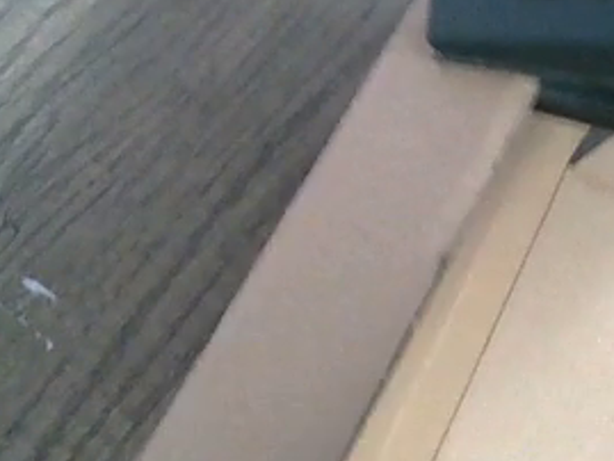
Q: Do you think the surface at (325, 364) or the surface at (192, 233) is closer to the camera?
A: surface at (325, 364)
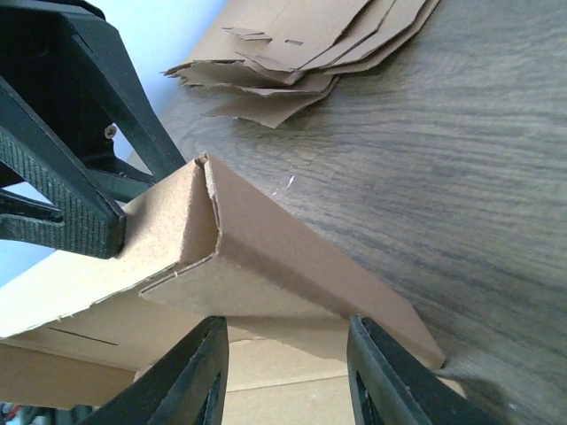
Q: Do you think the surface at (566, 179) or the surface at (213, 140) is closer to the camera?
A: surface at (566, 179)
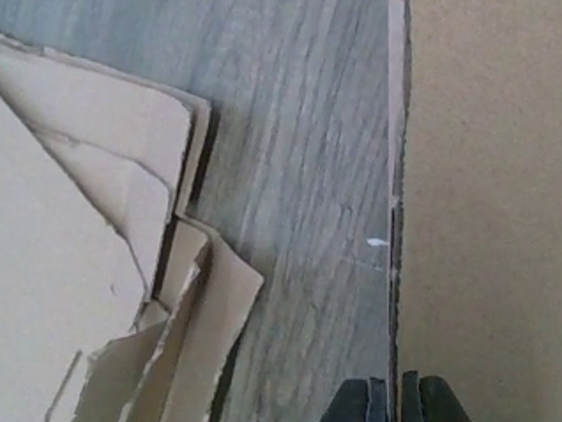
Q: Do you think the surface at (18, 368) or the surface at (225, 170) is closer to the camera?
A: surface at (225, 170)
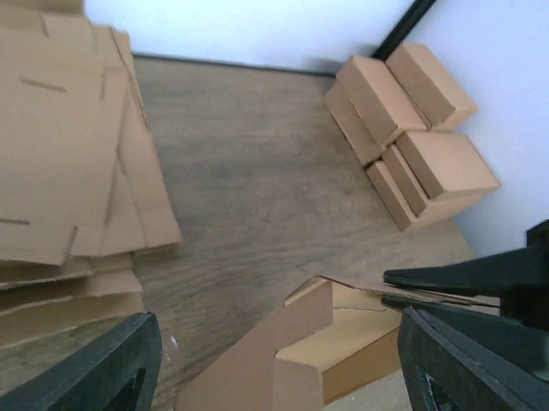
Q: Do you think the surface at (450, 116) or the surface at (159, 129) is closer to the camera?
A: surface at (159, 129)
